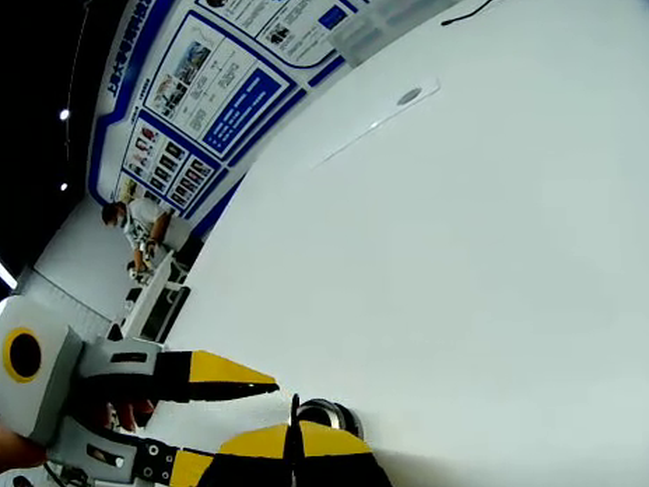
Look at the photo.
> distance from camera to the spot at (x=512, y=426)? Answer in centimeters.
8.1 centimeters
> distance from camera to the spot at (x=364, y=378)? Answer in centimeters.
15.1 centimeters
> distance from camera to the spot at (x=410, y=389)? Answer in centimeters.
12.6 centimeters
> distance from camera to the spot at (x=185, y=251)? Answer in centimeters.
232.6 centimeters
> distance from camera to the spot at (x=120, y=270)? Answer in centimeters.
374.4 centimeters
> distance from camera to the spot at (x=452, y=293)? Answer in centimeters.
14.6 centimeters
